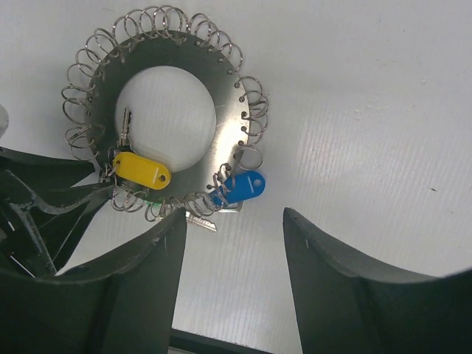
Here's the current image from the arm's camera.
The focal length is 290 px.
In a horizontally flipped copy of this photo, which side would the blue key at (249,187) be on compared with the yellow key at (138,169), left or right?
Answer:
left
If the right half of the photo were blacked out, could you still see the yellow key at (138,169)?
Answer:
yes
